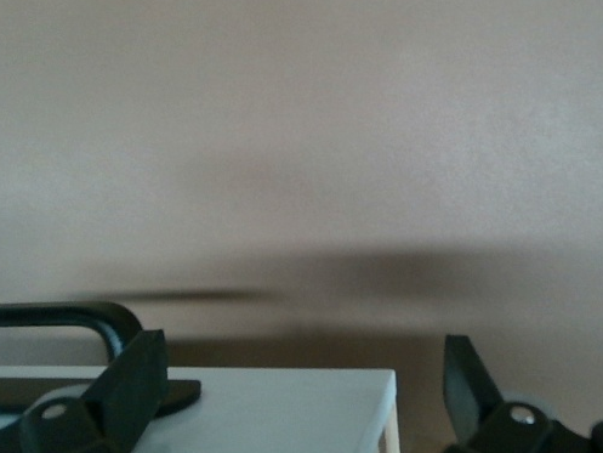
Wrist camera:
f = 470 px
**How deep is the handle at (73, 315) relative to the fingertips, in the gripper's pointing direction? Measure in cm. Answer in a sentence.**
Moving straight along its axis, the tool tip reaches the level of the handle at (73, 315) after 7.5 cm.

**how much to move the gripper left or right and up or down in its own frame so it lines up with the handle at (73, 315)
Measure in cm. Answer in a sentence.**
Aligning the claw with the handle at (73, 315) in gripper coordinates takes 12.7 cm to the left and 2.2 cm down.

